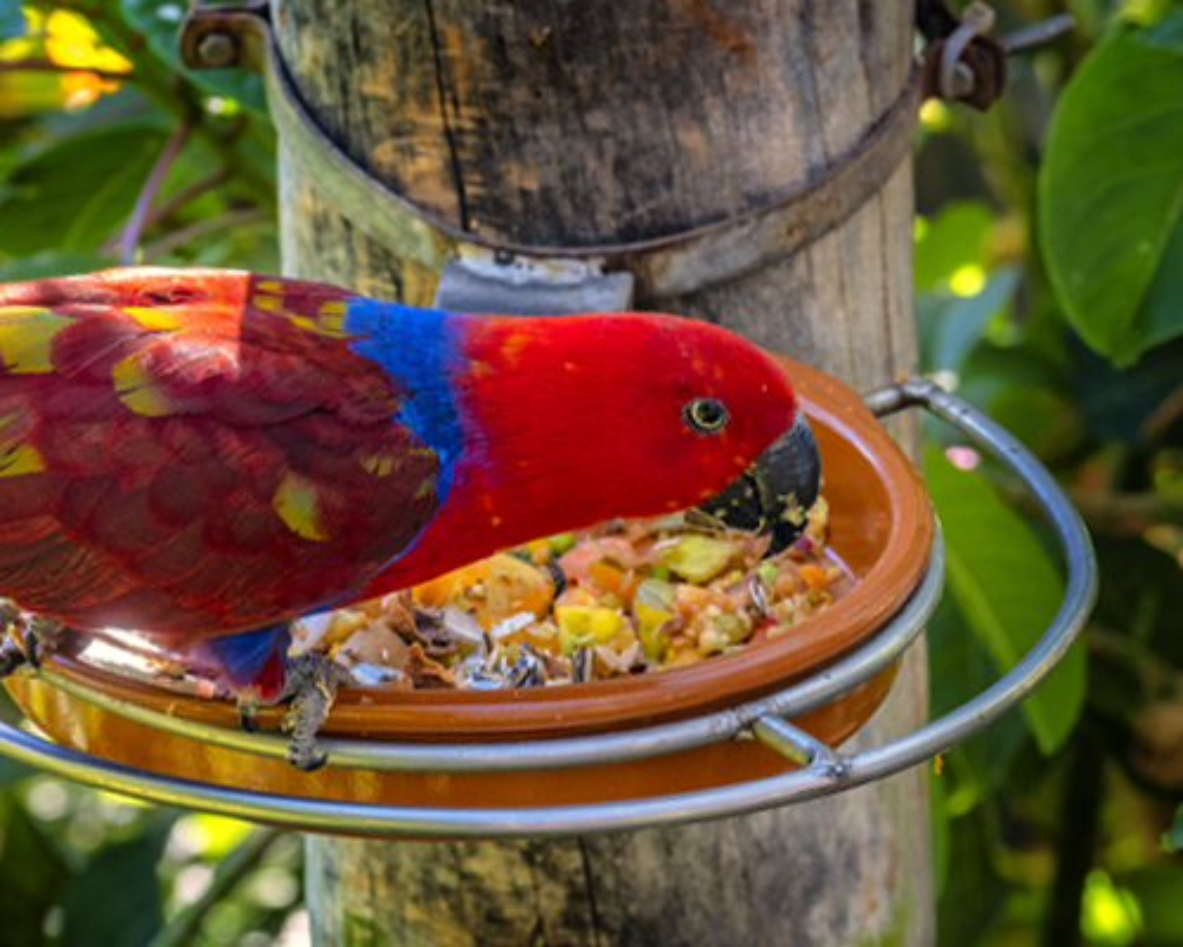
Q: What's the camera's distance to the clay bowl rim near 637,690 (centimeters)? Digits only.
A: 36.1
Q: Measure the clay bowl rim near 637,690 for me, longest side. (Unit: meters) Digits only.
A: 0.178
